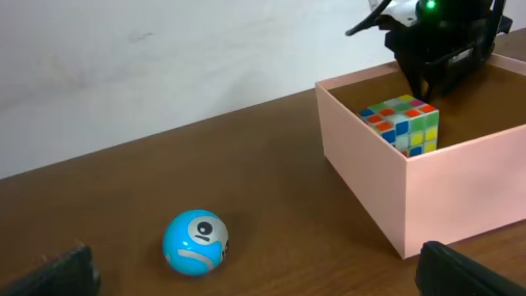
Input: Must the end effector translate rightward to align with the multicoloured checkered block?
Output: yes
Input: 0.2 m forward along the gripper axis — would that still leave it short of the multicoloured checkered block?
Output: yes
Input: Along the viewing direction, how far away is the blue ball, in meters? Number only.
Output: 0.285
Input: The blue ball is on the left or the right of the end effector?
Output: left
